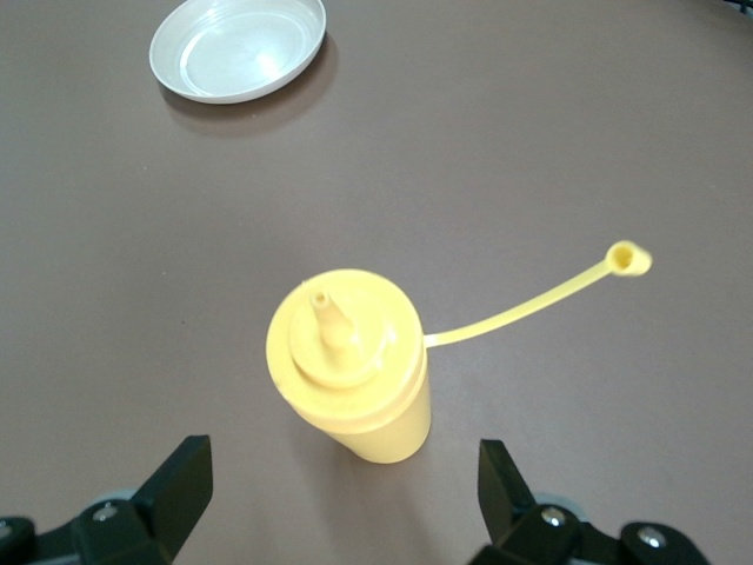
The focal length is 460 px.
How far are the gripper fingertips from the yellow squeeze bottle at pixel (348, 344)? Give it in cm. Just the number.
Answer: 4.0
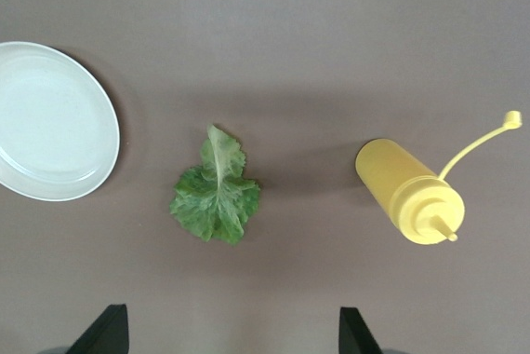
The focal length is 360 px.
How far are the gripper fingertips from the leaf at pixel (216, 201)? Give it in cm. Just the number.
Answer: 32.6
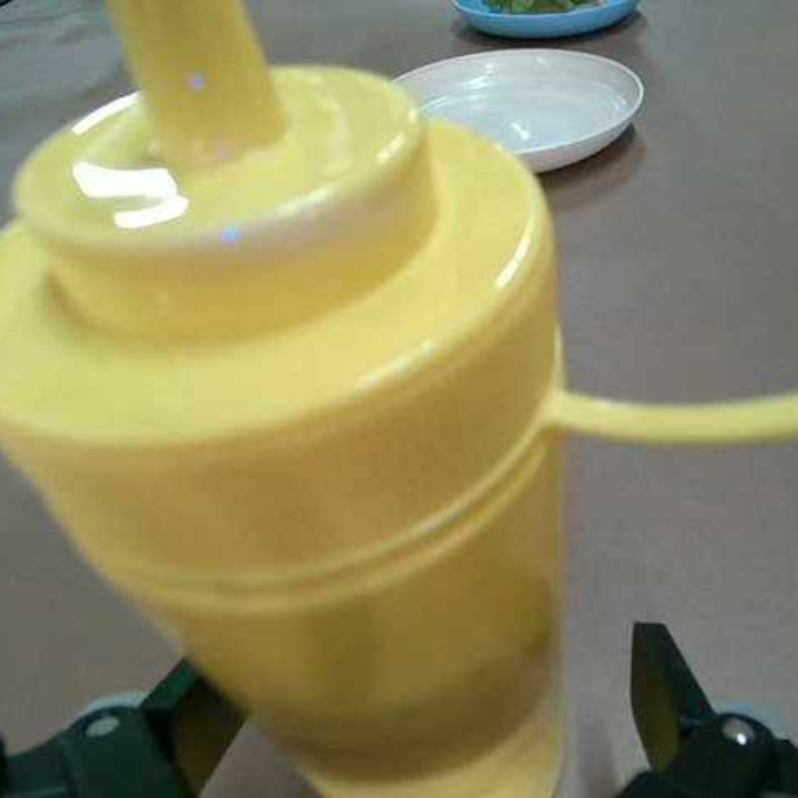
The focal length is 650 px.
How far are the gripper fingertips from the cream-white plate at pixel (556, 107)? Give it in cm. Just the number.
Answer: 43.0
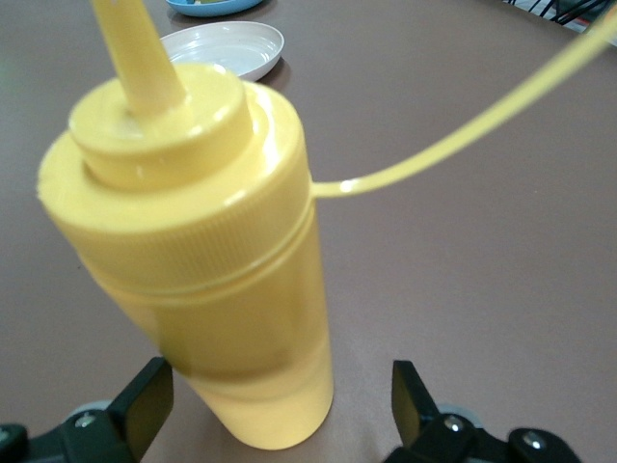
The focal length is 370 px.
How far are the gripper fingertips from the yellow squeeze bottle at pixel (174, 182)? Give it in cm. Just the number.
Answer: 11.4
